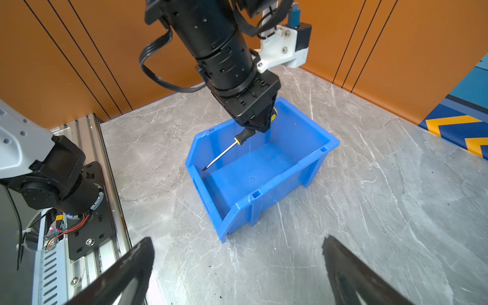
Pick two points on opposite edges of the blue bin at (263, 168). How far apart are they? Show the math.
Real size ≈ 24.5 cm
Edge pixels: (199, 195), (318, 125)
Size in the image = √((318 - 199)² + (195 - 125)²) = 138 px
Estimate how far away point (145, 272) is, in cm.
8.6
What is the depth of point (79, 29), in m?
0.423
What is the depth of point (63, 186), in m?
0.260
